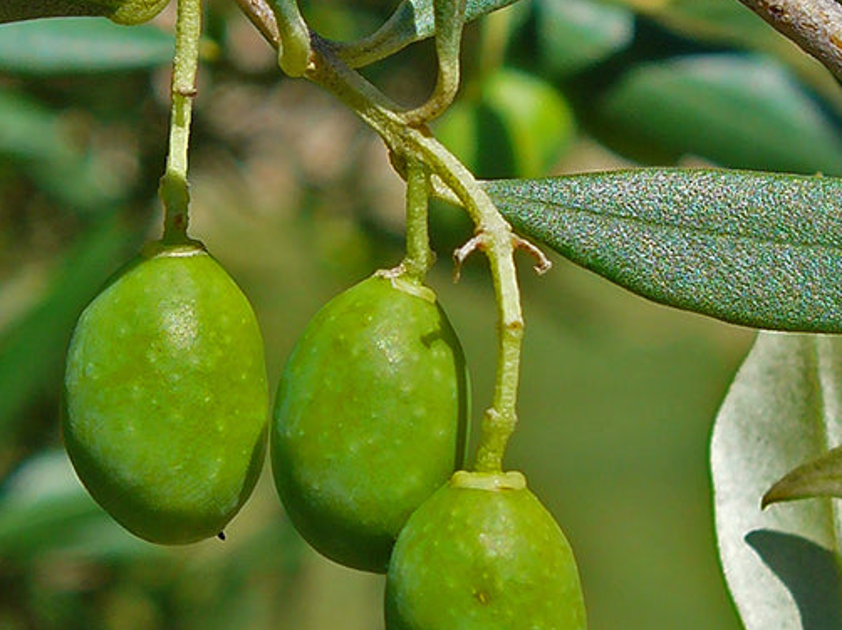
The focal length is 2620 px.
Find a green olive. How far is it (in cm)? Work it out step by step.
Position in the image: (166, 396)
Opposite edges: (166, 543), (170, 248)
Span in the image = sqrt((170 - 166)^2 + (543 - 248)^2) = 295 px
Real span: about 2.2 cm
Depth = focal length * real span / span in the image = 2620 * 2.2 / 295 = 19.5 cm
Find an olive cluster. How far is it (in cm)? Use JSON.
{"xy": [331, 468], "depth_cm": 19.7}
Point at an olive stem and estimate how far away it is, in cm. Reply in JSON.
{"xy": [181, 94], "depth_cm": 19.8}
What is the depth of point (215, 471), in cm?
19.8
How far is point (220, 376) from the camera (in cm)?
19.8
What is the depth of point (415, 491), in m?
0.199
